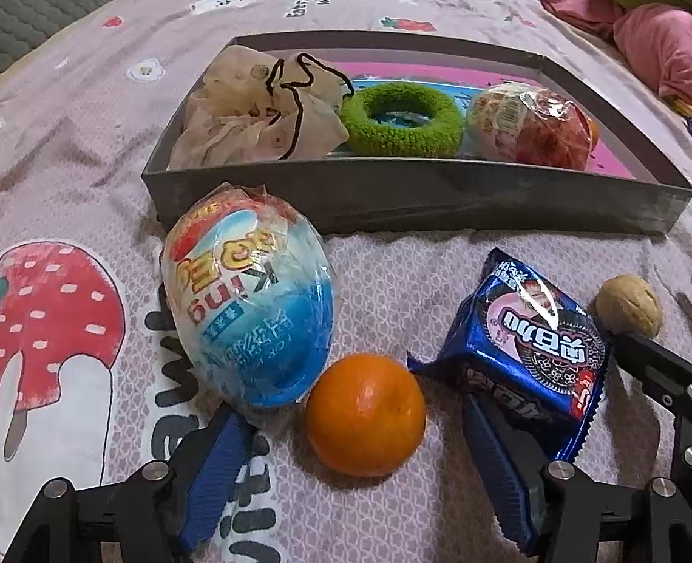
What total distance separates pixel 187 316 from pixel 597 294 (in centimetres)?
17.0

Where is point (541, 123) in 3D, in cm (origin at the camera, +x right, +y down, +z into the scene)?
(9.2, -7.6, 15.0)

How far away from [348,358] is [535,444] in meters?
0.059

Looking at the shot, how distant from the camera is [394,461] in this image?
0.099m

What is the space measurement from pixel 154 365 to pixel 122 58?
361mm

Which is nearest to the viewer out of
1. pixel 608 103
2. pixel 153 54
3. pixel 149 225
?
pixel 149 225

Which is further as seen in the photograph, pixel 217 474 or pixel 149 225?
pixel 149 225

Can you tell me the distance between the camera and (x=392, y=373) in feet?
0.346

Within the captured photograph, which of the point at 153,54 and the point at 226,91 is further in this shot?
the point at 153,54

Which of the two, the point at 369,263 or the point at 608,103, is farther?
the point at 608,103

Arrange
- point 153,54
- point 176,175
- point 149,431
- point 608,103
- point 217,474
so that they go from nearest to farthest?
point 217,474 → point 149,431 → point 176,175 → point 608,103 → point 153,54

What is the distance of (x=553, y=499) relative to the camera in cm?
6.3

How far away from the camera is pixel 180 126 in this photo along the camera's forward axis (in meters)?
0.172

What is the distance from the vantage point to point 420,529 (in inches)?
3.68

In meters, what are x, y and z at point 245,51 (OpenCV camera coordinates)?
(-0.050, -0.113, 0.155)

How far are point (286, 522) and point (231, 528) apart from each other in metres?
0.017

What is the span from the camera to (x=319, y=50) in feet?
0.947

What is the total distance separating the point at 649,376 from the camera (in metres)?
0.103

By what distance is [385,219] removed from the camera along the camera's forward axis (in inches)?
6.26

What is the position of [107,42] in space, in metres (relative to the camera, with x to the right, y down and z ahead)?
(-0.324, -0.323, 0.351)

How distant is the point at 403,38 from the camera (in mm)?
289

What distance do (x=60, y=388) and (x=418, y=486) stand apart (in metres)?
0.134

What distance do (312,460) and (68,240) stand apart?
0.155 meters
